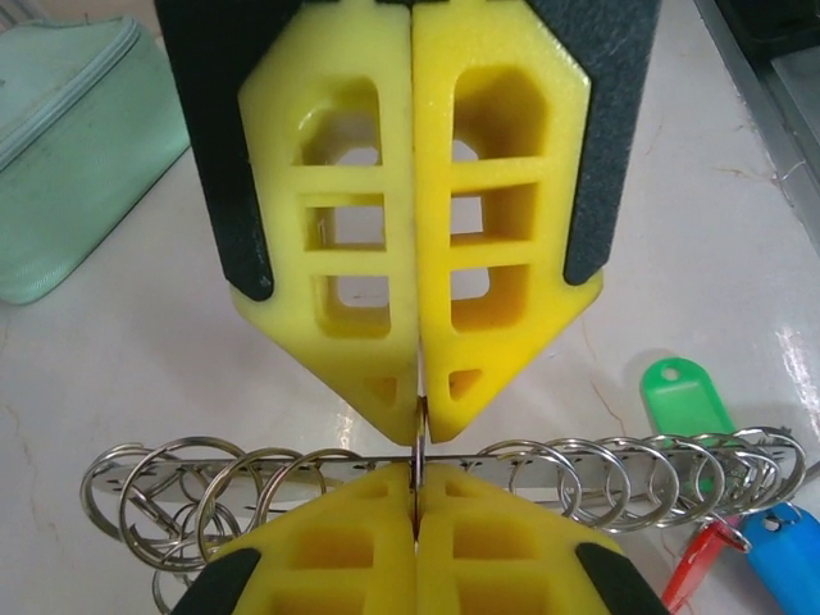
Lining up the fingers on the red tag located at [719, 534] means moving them 3.4 inches right and 1.9 inches down.
